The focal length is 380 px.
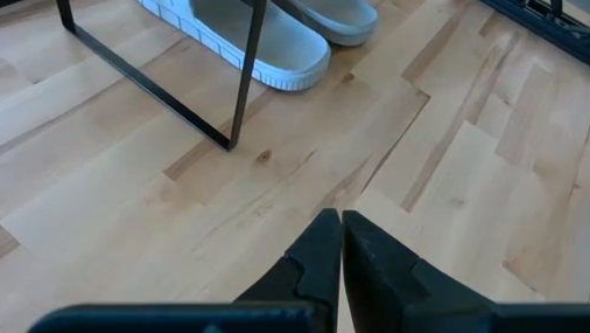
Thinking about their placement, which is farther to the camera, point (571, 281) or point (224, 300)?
point (571, 281)

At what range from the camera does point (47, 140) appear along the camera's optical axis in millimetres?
292

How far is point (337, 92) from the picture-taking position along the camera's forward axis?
15.39 inches

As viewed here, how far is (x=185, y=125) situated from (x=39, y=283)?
154 millimetres

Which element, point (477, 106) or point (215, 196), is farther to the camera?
point (477, 106)

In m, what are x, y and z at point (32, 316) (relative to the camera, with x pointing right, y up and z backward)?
(-0.157, -0.089, -0.229)

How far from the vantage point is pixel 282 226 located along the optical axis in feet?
0.97

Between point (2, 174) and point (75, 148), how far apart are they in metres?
0.05

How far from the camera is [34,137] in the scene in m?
0.29

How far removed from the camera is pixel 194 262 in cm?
26.7

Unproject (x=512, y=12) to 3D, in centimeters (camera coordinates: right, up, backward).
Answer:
(34.1, 24.2, -57.3)

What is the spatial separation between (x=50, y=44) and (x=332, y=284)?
1.262 ft

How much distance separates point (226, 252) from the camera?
275 millimetres

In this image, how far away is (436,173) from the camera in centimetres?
36.2

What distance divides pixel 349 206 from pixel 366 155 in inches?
2.34

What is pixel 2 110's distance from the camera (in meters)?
0.30

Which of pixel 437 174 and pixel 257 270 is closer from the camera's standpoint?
pixel 257 270

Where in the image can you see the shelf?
(260, 27)
